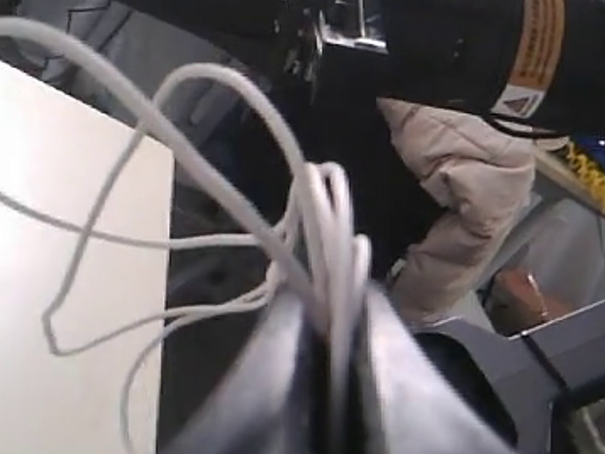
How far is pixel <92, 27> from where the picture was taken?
160.6 cm or so.
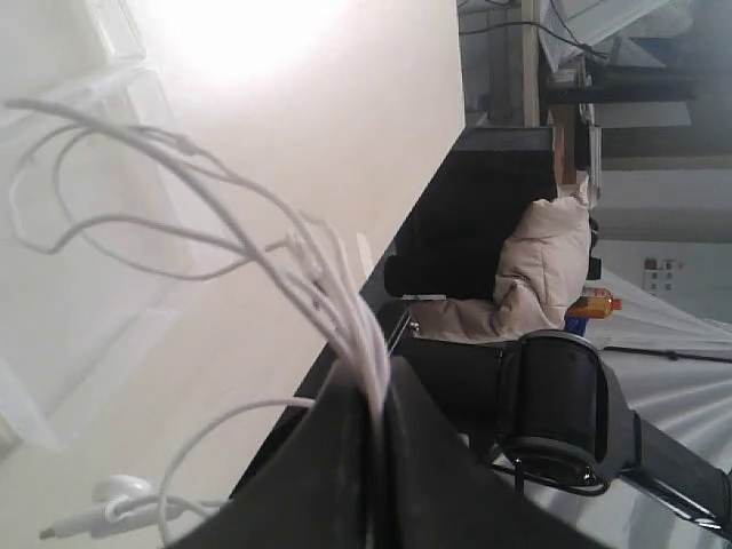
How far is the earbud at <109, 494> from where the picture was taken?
22.7 cm or so.
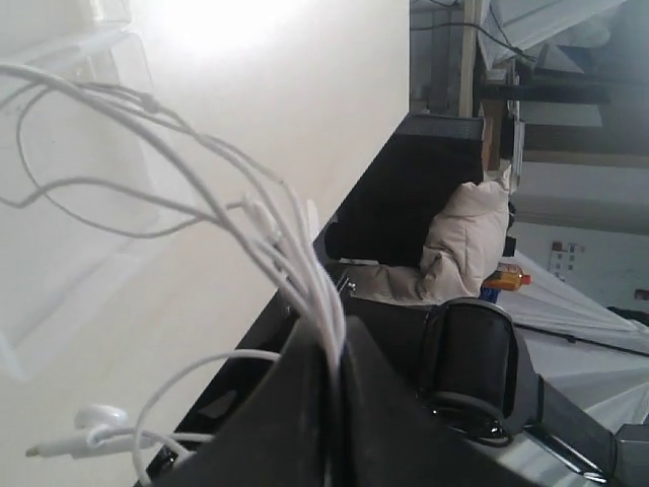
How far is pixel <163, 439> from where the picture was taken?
27.5 cm or so.
